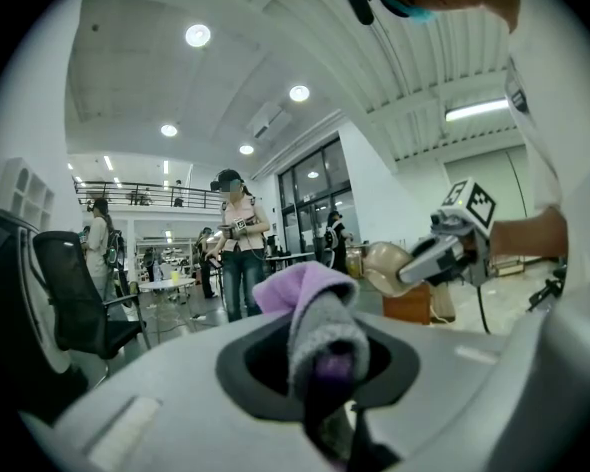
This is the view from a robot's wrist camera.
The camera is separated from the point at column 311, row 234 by 18.6 ft.
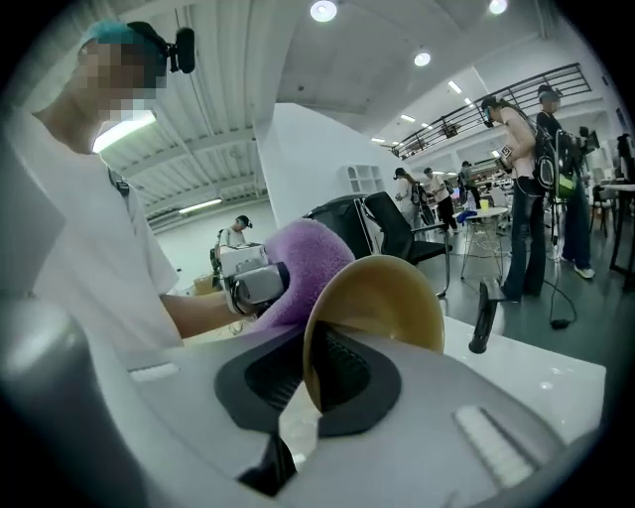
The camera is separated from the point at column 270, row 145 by 5.5 ft.
